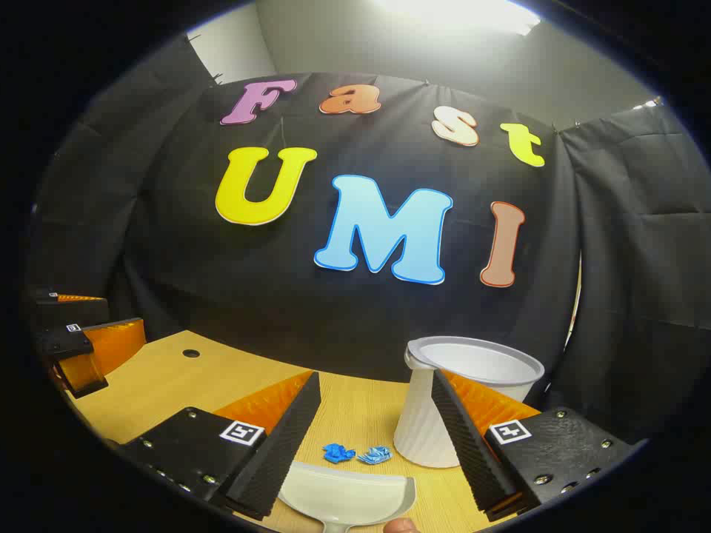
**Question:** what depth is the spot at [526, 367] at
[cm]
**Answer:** 26.3 cm

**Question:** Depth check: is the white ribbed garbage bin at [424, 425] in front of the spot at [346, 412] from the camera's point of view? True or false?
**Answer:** True

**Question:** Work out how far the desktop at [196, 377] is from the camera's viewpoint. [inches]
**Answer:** 16.1 in

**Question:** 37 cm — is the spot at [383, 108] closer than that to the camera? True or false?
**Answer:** False

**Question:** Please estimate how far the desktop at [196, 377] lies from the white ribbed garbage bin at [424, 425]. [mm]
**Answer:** 502 mm

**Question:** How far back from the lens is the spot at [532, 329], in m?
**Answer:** 0.621 m

